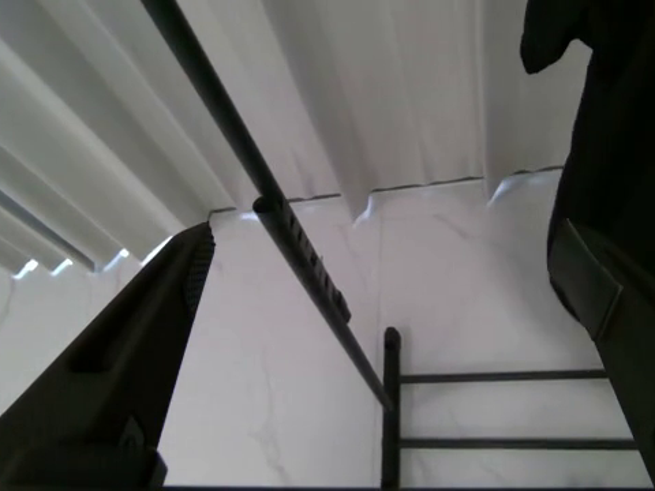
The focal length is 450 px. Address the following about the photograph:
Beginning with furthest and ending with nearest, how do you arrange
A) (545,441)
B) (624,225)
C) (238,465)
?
(238,465)
(545,441)
(624,225)

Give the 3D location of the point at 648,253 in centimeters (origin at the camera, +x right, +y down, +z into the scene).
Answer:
(35.6, 0.8, 47.3)

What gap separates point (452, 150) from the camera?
1.27m

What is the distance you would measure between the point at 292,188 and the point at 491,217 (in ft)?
2.02

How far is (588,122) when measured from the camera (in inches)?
17.57

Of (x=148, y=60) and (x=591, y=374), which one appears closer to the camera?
(x=591, y=374)

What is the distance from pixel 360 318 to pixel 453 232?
0.36 meters

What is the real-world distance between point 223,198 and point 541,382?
3.546ft

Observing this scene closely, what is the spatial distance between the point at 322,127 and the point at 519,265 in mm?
628

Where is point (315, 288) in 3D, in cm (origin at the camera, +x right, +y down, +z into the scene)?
(-1.4, 5.3, 55.3)

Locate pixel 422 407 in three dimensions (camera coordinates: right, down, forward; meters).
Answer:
(0.215, 0.365, 0.993)

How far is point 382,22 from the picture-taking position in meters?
0.99

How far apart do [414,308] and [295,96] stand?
61.4 cm

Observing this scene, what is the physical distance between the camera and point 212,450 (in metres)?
1.08

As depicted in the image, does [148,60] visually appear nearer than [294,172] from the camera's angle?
Yes

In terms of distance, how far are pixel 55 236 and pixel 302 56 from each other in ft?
3.24

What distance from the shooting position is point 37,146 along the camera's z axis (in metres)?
1.15

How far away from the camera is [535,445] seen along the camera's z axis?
2.885 ft

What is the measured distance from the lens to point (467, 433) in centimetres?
93.5

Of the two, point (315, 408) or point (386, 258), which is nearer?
point (315, 408)

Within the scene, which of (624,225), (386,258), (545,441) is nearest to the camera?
(624,225)

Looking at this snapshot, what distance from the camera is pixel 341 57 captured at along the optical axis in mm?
1073

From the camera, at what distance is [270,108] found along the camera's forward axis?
3.809 feet
